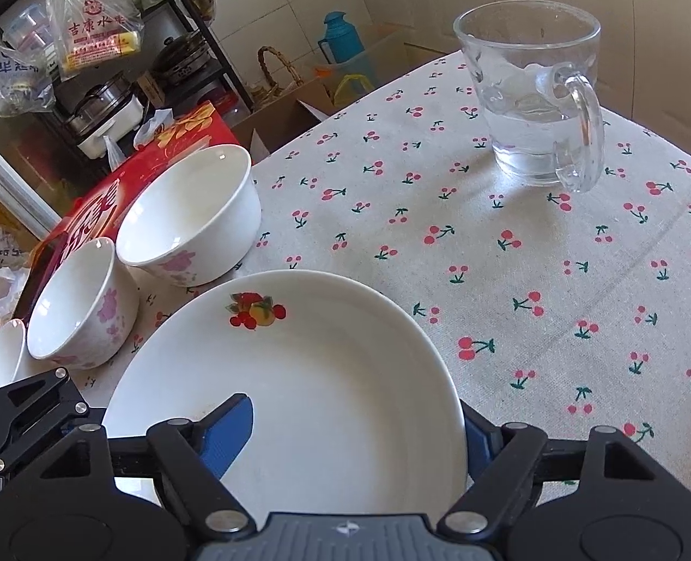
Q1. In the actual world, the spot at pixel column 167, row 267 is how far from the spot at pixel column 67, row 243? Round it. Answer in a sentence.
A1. The direct distance between the spot at pixel column 167, row 267 and the spot at pixel column 67, row 243 works out to 43 cm.

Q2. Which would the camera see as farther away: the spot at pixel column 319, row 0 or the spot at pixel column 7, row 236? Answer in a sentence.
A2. As for the spot at pixel column 319, row 0 and the spot at pixel column 7, row 236, the farther away is the spot at pixel column 319, row 0.

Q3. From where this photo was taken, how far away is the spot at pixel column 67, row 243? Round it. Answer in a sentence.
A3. Measured from the camera, the spot at pixel column 67, row 243 is 52 cm away.

